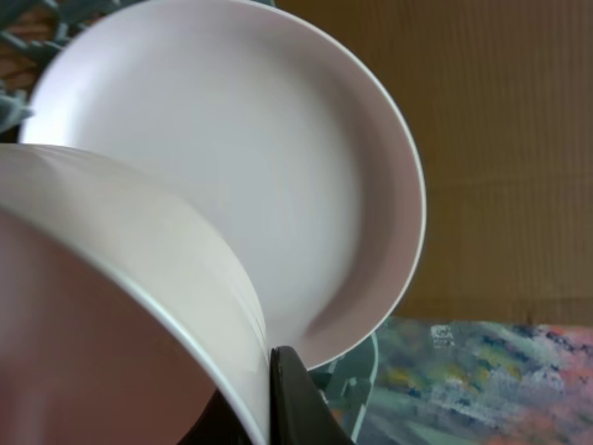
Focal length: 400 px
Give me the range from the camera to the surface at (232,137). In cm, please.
18.1 cm.
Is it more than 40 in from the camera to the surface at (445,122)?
No.
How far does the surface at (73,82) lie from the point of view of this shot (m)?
0.156 m.
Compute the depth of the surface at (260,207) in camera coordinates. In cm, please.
19.6 cm.
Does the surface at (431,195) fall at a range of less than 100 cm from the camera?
Yes.
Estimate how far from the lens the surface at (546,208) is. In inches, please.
18.1 in.
